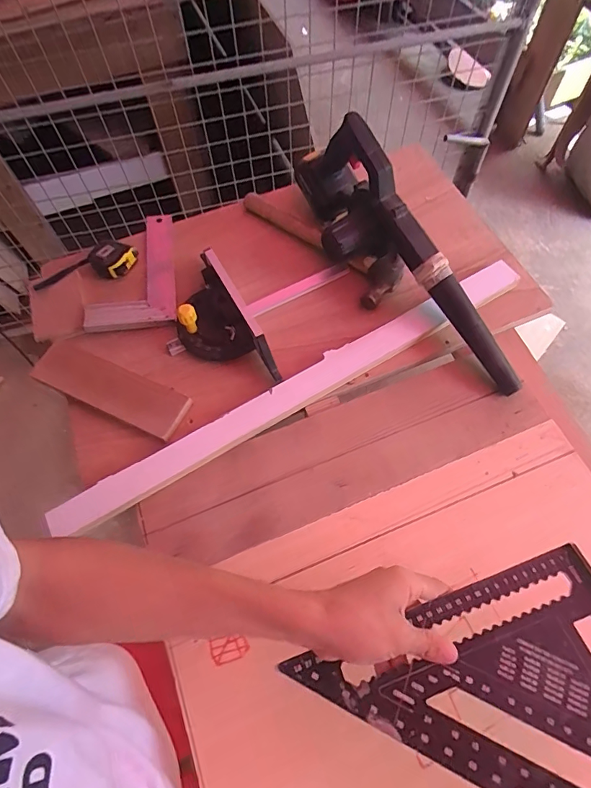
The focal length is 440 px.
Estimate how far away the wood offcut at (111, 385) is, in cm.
63.9
